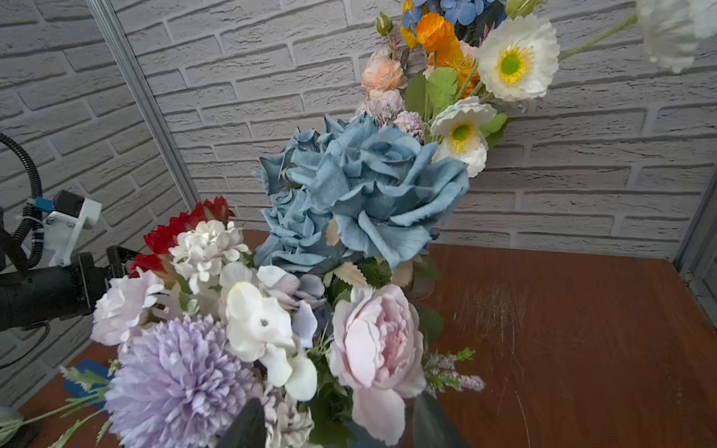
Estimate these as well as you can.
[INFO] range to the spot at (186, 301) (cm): 17
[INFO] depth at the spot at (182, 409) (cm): 13
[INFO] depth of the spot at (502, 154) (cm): 63
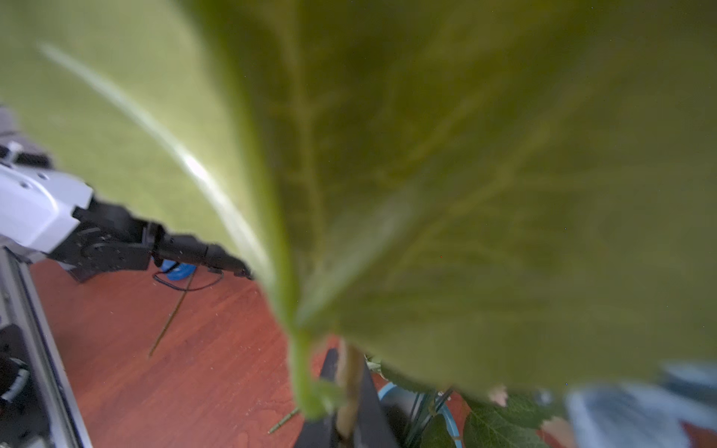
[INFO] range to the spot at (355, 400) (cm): 7
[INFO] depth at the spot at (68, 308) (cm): 45
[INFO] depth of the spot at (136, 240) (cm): 29
